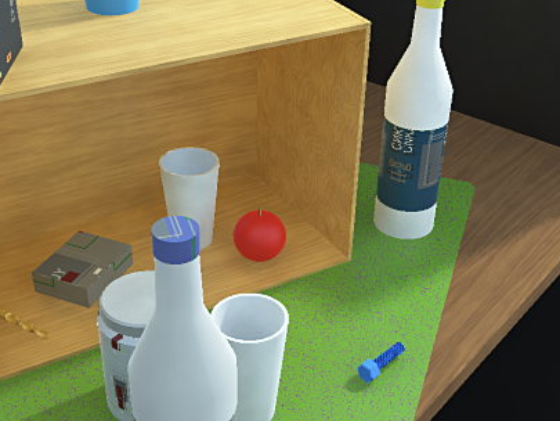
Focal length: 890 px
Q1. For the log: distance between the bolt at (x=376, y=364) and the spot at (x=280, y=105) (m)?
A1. Straight line: 0.370 m.

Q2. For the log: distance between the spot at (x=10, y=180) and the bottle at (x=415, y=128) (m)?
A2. Straight line: 0.462 m.

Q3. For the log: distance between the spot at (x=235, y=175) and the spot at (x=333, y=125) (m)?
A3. Straight line: 0.228 m.

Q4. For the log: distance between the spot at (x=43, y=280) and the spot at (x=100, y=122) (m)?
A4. Straight line: 0.199 m.

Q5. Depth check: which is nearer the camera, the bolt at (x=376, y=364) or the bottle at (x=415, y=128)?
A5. The bolt is closest.

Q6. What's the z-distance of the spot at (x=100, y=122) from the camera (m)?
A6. 1.049 m or so.

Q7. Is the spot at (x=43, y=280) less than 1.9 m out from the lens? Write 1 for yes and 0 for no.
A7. 1

